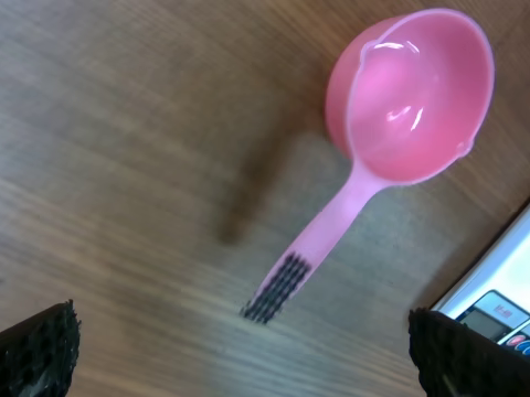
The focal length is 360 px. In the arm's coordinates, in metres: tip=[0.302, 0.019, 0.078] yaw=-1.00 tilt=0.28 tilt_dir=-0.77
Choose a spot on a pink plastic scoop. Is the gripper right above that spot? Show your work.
Pink plastic scoop: at (412, 77)
Going straight down, the gripper lands at: (200, 198)
Offset right in the image: about 0.106 m
Offset up in the image: about 0.056 m
Image right, in the arm's axes = (cos(yaw), sin(yaw)) = (cos(-1.00), sin(-1.00)) = (0.540, -0.841)
Image up, in the arm's axes = (-sin(yaw), cos(yaw)) = (0.841, 0.540)
Move = offset right * image right + offset up * image up = 0.106 * (0.540, -0.841) + 0.056 * (0.841, 0.540) = (0.104, -0.059) m
New position = tip + move = (0.302, 0.019) + (0.104, -0.059) = (0.406, -0.040) m
Length of the move = sqrt(0.104^2 + (-0.059)^2) = 0.120 m
Lined up (within 0.02 m)? 0.120 >= 0.02, so no
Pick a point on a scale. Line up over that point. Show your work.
Scale: at (522, 301)
Going straight down, the gripper lands at: (200, 198)
Offset right in the image: about 0.222 m
Offset up in the image: about -0.094 m
Image right, in the arm's axes = (cos(yaw), sin(yaw)) = (cos(-1.00), sin(-1.00)) = (0.540, -0.841)
Image up, in the arm's axes = (-sin(yaw), cos(yaw)) = (0.841, 0.540)
Move = offset right * image right + offset up * image up = 0.222 * (0.540, -0.841) + (-0.094) * (0.841, 0.540) = (0.041, -0.237) m
New position = tip + move = (0.302, 0.019) + (0.041, -0.237) = (0.343, -0.218) m
Length of the move = sqrt(0.041^2 + (-0.237)^2) = 0.241 m
Lined up before the move (within 0.02 m)? 0.241 >= 0.02, so no
